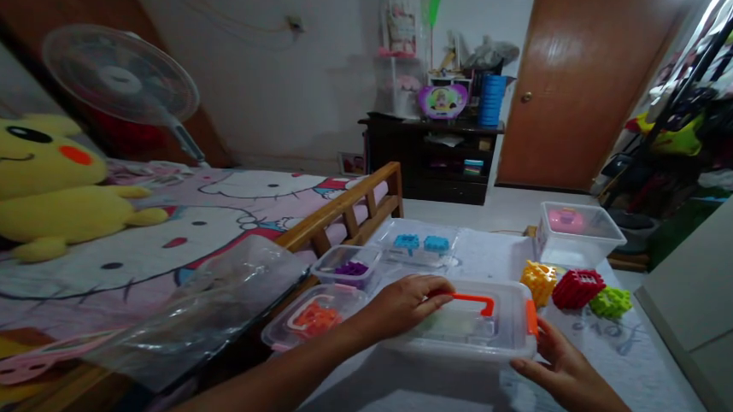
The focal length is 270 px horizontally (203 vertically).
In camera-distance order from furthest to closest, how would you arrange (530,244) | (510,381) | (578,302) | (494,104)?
(494,104) → (530,244) → (578,302) → (510,381)

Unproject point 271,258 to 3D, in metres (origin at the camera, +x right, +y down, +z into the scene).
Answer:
(-0.163, 0.130, 0.541)

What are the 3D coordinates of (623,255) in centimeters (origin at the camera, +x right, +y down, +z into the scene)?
(139.3, 33.8, 110.1)

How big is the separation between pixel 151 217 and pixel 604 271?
132.6 centimetres

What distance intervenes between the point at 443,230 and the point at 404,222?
11.6cm

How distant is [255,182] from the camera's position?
4.484 ft

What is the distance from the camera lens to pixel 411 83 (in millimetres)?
1916

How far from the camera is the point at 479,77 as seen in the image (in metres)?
1.765

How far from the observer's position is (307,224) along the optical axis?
26.77 inches

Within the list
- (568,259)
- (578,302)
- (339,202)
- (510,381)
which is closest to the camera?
(510,381)

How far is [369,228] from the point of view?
0.986 m

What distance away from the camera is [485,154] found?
1684 millimetres

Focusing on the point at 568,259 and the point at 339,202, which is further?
the point at 339,202

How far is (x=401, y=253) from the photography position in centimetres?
58.1

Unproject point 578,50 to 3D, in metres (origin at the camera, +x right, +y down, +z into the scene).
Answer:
(1.328, -1.337, 1.582)

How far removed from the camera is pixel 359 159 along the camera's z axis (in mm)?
2735

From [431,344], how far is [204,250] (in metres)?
0.780

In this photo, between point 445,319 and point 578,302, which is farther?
point 578,302

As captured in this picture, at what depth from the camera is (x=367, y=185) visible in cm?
89.0

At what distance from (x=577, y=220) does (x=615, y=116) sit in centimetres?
136.8

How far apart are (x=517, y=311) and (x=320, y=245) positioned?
0.530m

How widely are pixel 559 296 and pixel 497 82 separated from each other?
69.77 inches

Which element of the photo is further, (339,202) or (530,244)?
(339,202)
